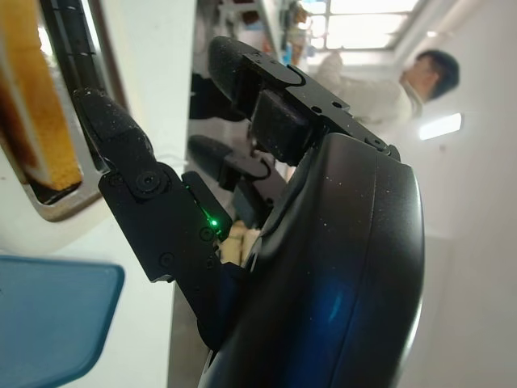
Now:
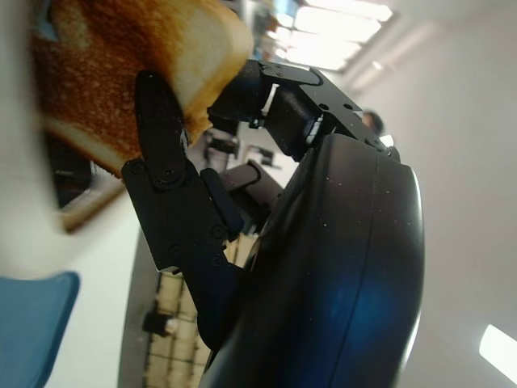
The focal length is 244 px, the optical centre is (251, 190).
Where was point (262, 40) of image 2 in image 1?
[289, 33]
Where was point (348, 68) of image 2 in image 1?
[398, 42]
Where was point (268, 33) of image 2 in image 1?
[297, 25]
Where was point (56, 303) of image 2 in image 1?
[105, 290]
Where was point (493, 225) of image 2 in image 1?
out of view
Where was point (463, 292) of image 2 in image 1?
out of view
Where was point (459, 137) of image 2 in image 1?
out of view
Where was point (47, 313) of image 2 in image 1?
[97, 298]
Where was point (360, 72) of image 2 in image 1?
[411, 44]
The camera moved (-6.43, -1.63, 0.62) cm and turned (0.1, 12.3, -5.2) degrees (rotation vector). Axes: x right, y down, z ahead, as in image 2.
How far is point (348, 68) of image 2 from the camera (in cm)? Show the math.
Same point in image 1: (398, 42)
Lens distortion: small
With the camera's turn undone = (398, 42) rotated by (-0.1, -12.3, 5.2) degrees = (345, 68)
Disparity in x = 345 − 348 = -3 px, too small to triangulate
Depth ≈ 442.0 cm
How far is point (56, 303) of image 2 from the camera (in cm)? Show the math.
Same point in image 1: (105, 290)
Lens distortion: small
With the camera's turn undone = (105, 290) rotated by (-0.1, -12.3, 5.2) degrees = (11, 290)
Disparity in x = 11 − 56 = -45 px
Pixels from centre = 11 − 251 = -240 px
Depth = (focal length × move right − pixels from centre × move ahead) / disparity = (244 × (-6.43) − (-240) × 0.62) / (-45) = (-1568.92 − (-148.8)) / (-45) = -1420.12 / (-45) = 31.6 cm
